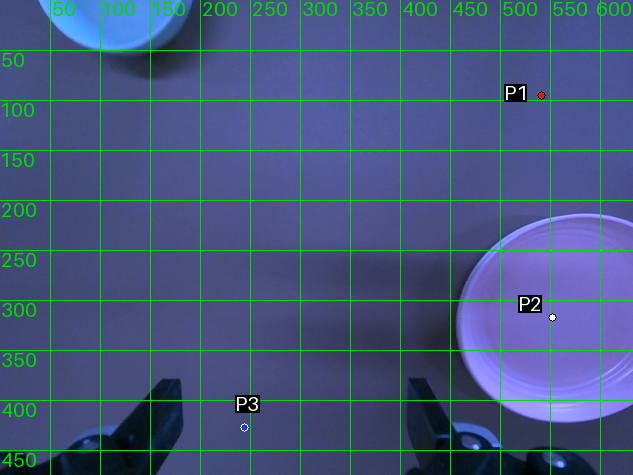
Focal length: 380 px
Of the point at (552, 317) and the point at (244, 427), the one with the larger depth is the point at (244, 427).
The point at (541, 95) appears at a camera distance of 34.4 centimeters.
